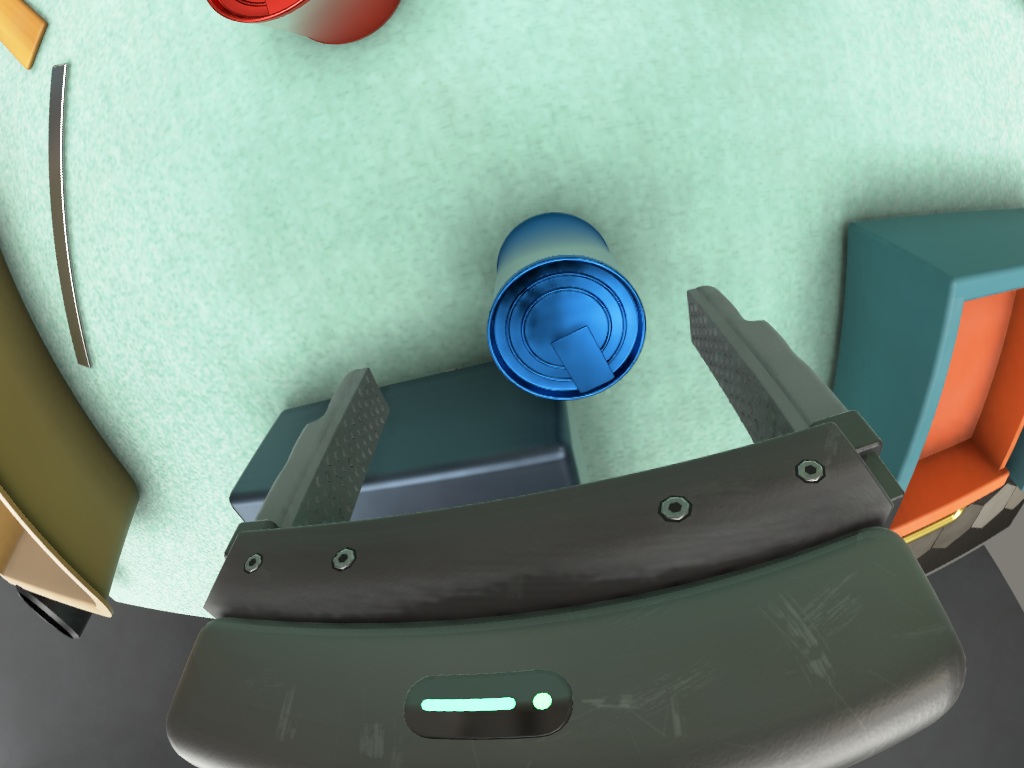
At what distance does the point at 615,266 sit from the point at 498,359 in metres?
0.05

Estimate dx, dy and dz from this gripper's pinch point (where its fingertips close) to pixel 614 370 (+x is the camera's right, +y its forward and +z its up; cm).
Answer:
(3.1, 0.8, -0.6)

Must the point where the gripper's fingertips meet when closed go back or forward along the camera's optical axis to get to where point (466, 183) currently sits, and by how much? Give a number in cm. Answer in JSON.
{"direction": "forward", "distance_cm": 3.4}

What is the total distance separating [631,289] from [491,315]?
0.05 m

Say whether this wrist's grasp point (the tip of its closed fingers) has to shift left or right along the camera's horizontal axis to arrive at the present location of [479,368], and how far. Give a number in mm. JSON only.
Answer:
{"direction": "left", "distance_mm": 22}

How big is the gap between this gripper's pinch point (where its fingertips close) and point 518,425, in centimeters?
3.9

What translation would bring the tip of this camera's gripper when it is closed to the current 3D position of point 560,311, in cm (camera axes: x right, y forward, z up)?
(1.1, -0.4, 1.3)

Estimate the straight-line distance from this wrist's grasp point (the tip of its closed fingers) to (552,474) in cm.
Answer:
4.9

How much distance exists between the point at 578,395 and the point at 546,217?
8.1cm

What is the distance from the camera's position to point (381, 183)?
0.609ft

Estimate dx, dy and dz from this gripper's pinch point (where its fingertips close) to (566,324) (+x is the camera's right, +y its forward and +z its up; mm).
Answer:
(13, -1, 9)

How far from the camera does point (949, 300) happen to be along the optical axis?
0.383 feet

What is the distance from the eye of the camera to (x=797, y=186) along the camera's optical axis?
6.97 inches

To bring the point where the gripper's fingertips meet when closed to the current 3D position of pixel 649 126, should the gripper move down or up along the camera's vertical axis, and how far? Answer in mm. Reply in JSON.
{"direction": "up", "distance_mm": 101}

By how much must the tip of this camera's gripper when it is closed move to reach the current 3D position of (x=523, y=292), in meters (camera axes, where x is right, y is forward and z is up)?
(-0.002, -0.008, 0.019)

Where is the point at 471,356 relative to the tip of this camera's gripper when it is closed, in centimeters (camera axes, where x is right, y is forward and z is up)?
(-2.6, 8.2, 0.4)

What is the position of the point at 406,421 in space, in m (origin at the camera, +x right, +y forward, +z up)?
(-0.048, 0.204, -0.017)

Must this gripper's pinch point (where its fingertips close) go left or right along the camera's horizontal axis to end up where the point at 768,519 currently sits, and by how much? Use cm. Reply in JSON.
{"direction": "right", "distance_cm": 2.7}

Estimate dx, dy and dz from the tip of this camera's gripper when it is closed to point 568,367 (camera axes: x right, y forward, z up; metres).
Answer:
(0.014, 0.006, -0.005)

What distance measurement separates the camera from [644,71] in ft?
0.51
